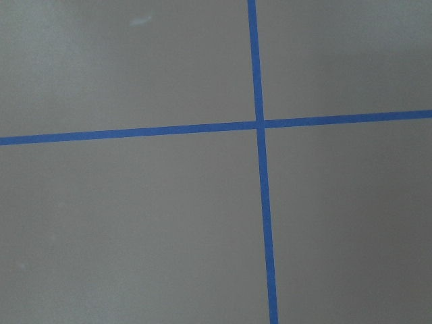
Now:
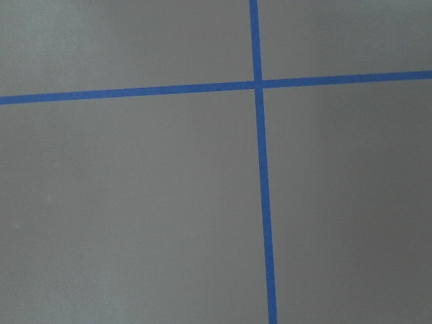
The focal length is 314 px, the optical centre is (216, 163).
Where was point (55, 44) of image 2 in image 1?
[59, 85]
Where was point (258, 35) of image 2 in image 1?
[260, 76]
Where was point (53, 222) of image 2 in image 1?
[58, 262]
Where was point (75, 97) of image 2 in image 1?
[79, 137]
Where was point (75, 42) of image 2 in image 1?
[79, 83]
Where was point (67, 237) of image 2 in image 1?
[71, 276]
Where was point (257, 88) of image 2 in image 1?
[259, 128]
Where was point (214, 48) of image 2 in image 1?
[217, 88]
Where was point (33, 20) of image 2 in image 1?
[38, 61]
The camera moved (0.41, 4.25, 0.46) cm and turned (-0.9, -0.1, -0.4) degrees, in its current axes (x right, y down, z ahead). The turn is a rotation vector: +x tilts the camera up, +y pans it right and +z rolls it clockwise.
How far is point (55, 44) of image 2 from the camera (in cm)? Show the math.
In image 1: (59, 85)
Lens distortion: small
With the camera's turn undone = (59, 85) rotated by (0.9, 0.1, 0.4) degrees = (60, 79)
Shift in y = 79 - 44 = 35 px
Pixels from centre = 79 - 163 = -84 px
Depth = (focal length * move down - pixels from centre * move ahead) / shift = (314 * 4.25 - (-84) * 0.46) / 35 = (1334.5 - (-38.64)) / 35 = 1373.14 / 35 = 39.2 cm
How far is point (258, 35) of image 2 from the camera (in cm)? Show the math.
In image 1: (260, 76)
Lens distortion: small
With the camera's turn undone = (260, 76) rotated by (0.9, 0.1, 0.4) degrees = (261, 71)
Shift in y = 71 - 35 = 36 px
Pixels from centre = 71 - 163 = -92 px
Depth = (focal length * move down - pixels from centre * move ahead) / shift = (314 * 4.25 - (-92) * 0.46) / 36 = (1334.5 - (-42.32)) / 36 = 1376.82 / 36 = 38.2 cm
